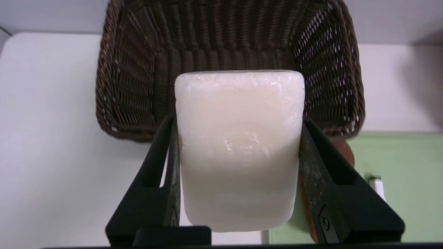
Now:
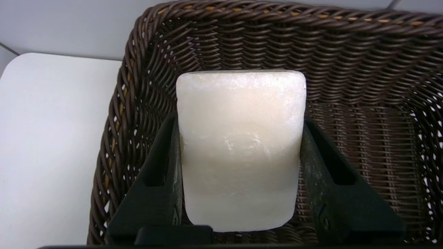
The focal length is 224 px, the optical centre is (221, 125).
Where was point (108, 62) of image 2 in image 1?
[87, 36]
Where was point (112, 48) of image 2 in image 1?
[90, 22]
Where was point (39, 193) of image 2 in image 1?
[47, 128]
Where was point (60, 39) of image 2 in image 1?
[48, 18]
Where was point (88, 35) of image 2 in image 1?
[71, 13]
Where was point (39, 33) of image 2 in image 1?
[32, 14]
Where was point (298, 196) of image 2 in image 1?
hidden
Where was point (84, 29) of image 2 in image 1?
[69, 9]
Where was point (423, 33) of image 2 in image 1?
out of view
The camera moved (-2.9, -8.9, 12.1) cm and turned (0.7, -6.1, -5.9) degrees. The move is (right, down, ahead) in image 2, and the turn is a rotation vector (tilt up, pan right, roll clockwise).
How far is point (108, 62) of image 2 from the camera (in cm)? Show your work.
Same point in image 1: (87, 36)
Lens distortion: small
Corrected for the turn = (87, 36) rotated by (-0.7, 6.1, 5.9) degrees = (127, 32)
Shift in y = 32 - 62 = -30 px
Pixels from centre = 32 - 125 = -93 px
Depth = (focal length * move down - pixels from centre * move ahead) / shift = (224 * (-8.9) - (-93) * 12.1) / (-30) = (-1993.6 - (-1125.3)) / (-30) = -868.3 / (-30) = 28.9 cm
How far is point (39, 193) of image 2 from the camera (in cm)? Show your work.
Same point in image 1: (47, 128)
Lens distortion: small
Corrected for the turn = (47, 128) rotated by (-0.7, 6.1, 5.9) degrees = (83, 115)
Shift in y = 115 - 193 = -78 px
Pixels from centre = 115 - 125 = -10 px
Depth = (focal length * move down - pixels from centre * move ahead) / shift = (224 * (-8.9) - (-10) * 12.1) / (-78) = (-1993.6 - (-121)) / (-78) = -1872.6 / (-78) = 24.0 cm
